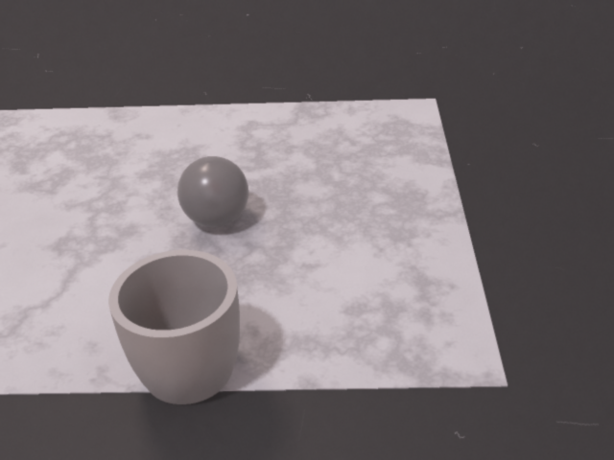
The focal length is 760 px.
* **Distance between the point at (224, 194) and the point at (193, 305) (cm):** 8 centimeters
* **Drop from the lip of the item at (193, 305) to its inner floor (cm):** 5 centimeters
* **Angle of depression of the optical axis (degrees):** 38 degrees
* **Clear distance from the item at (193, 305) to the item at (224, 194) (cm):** 7 centimeters
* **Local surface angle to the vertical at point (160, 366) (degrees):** 3 degrees
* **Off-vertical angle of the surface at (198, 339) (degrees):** 0 degrees
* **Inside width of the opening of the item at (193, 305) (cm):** 5 centimeters
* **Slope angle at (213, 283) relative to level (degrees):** 88 degrees
